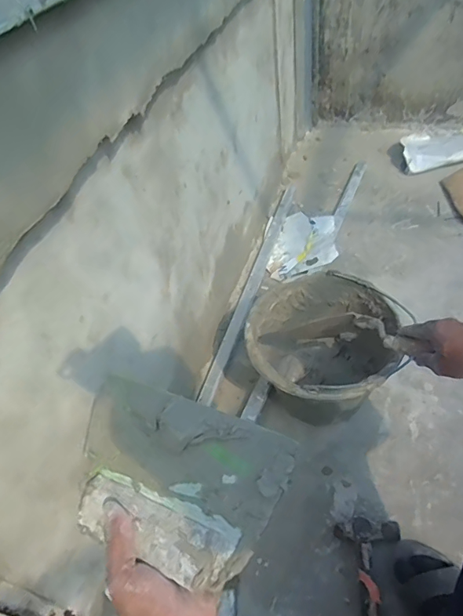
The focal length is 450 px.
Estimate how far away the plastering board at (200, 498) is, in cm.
39.3
